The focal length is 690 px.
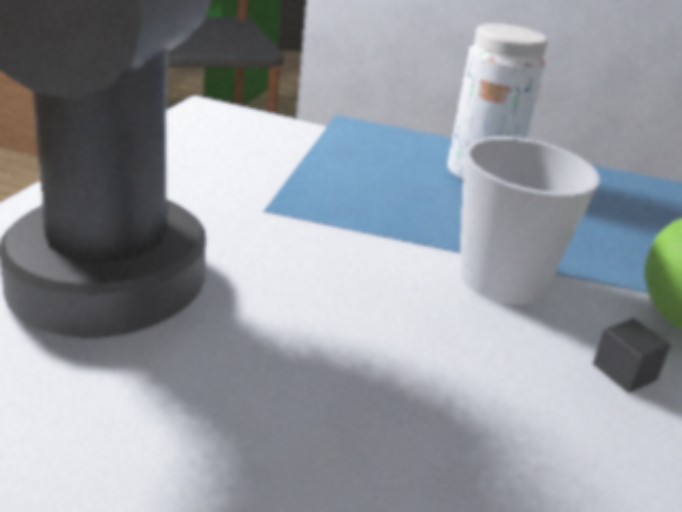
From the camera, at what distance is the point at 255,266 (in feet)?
1.520

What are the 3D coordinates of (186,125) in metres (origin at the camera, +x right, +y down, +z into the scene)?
(-0.143, -0.123, 0.648)

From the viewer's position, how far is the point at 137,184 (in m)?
0.374

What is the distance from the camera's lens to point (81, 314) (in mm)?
377

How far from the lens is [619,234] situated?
0.553 m

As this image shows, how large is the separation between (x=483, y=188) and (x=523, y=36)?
19.6 centimetres

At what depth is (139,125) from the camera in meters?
0.357

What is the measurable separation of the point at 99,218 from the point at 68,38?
101 mm

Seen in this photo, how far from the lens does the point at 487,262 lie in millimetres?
441

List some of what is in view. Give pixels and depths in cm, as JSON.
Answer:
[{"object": "cube", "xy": [630, 355], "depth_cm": 38.4}, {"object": "cup", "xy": [518, 220], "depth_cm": 41.1}, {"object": "jar", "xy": [497, 87], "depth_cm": 54.5}]

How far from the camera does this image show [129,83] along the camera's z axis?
341 millimetres

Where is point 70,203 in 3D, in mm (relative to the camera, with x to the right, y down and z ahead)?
(-139, -28, 370)

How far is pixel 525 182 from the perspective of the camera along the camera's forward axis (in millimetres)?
477
